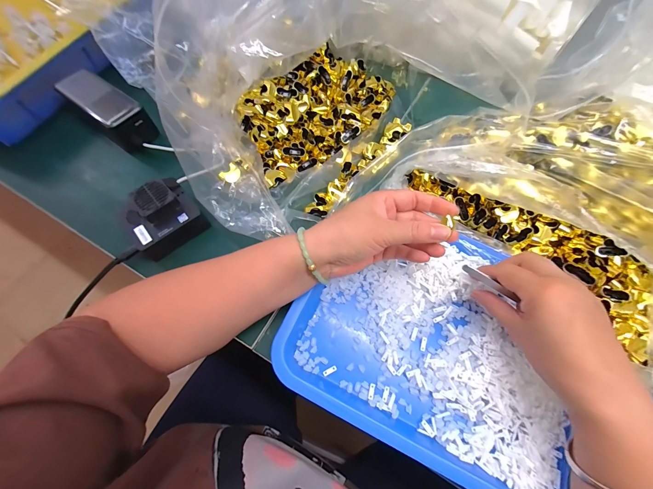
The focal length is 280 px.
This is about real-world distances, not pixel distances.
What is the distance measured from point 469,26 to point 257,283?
461 millimetres

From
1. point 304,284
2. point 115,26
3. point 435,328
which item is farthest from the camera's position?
point 115,26

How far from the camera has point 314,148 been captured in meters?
0.372

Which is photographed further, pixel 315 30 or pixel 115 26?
pixel 115 26

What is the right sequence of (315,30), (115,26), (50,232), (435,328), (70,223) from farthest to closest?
(50,232) → (70,223) → (115,26) → (315,30) → (435,328)

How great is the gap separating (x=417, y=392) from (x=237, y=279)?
0.680 ft

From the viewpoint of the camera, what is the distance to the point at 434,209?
0.915 ft

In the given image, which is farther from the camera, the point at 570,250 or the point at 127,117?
the point at 127,117

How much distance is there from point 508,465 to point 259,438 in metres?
0.234

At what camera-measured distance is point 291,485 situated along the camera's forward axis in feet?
0.812

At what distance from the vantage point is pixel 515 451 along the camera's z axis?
25.3 cm

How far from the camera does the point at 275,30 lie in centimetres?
32.8

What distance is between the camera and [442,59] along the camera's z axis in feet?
1.469

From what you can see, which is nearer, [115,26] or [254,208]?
[254,208]

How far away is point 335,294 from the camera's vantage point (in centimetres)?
31.8

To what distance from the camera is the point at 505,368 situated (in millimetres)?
272

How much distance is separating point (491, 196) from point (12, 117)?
624 millimetres

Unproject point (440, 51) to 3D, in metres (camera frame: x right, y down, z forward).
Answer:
(0.178, -0.301, 0.440)

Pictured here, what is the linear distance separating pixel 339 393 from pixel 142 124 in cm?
42.0

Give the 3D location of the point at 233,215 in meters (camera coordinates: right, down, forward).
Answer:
(-0.106, -0.033, 0.322)

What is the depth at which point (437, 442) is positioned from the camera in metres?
0.260

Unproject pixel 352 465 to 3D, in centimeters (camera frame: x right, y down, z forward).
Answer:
(4.7, 40.8, 52.2)

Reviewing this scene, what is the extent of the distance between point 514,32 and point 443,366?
450 millimetres
